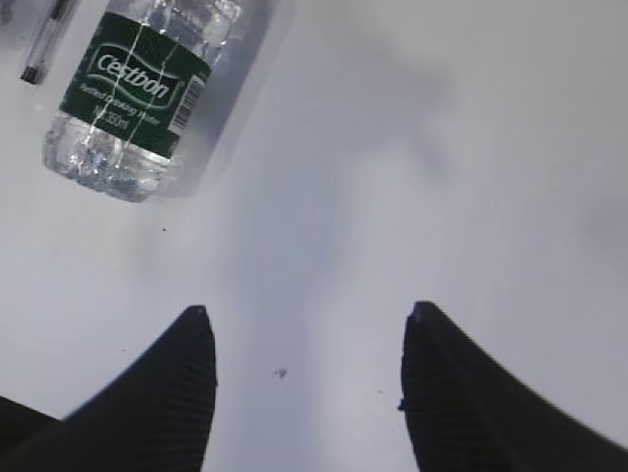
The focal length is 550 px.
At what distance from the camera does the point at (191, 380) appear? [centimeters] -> 10.0 centimeters
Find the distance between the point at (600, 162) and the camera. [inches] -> 12.2 inches
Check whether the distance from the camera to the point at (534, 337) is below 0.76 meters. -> yes
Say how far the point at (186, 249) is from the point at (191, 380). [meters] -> 0.228 meters
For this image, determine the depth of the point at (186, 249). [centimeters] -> 32.2 centimeters
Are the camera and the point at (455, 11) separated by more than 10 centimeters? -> yes
